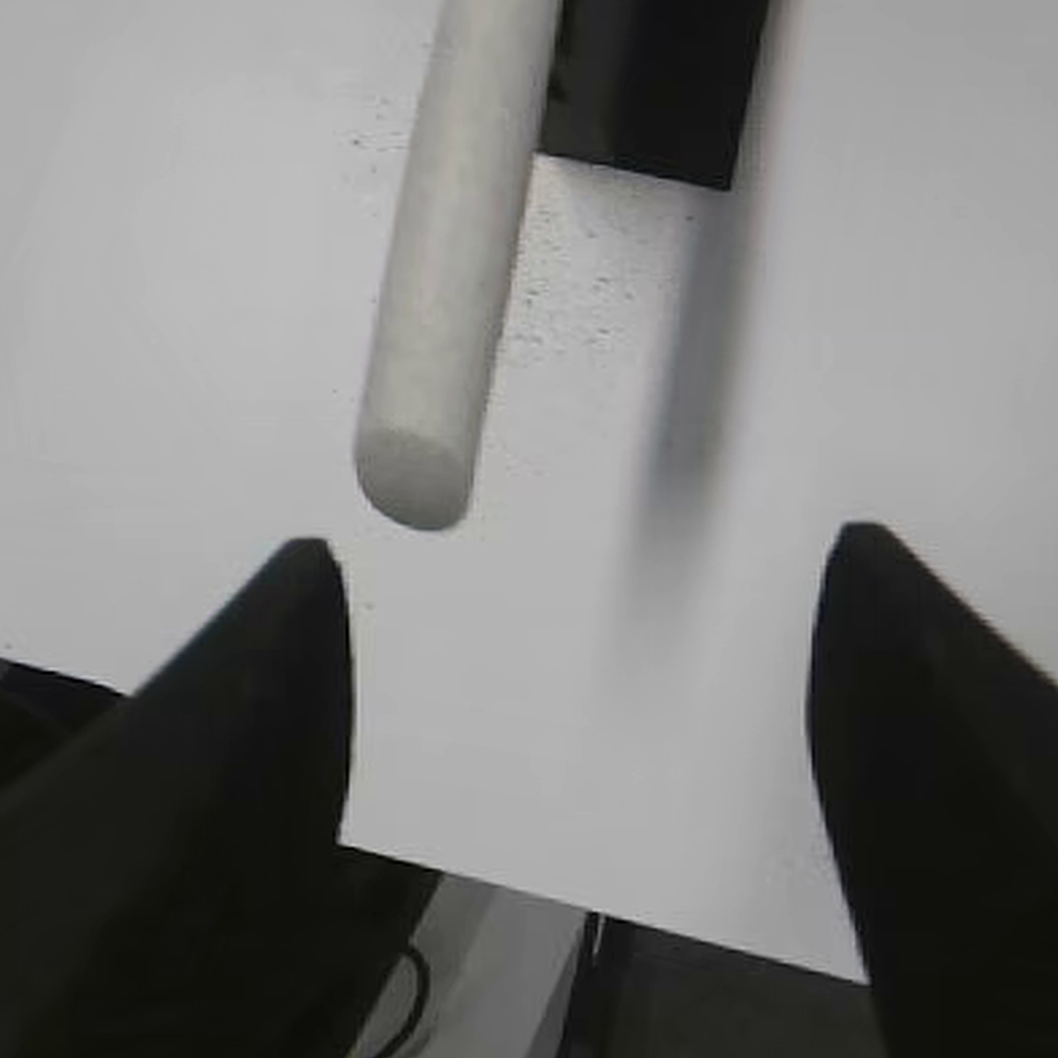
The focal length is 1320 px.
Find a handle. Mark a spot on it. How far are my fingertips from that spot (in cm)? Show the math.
Where the fingertips would meet: at (585, 639), depth ~ 12.1 cm
Handle: at (480, 106), depth ~ 19.6 cm
Forward = object depth - fingertip depth = 19.6 - 12.1 = 7.5 cm
Right of the fingertips ~ -1.6 cm
Down from the fingertips ~ -6.3 cm
Straight-line distance = sqrt(forward**2 + right**2 + down**2) = sqrt(7.5**2 + (-1.6)**2 + (-6.3)**2) = 9.9 cm
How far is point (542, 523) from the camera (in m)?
0.340
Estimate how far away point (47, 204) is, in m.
0.355
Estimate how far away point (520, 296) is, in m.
0.342
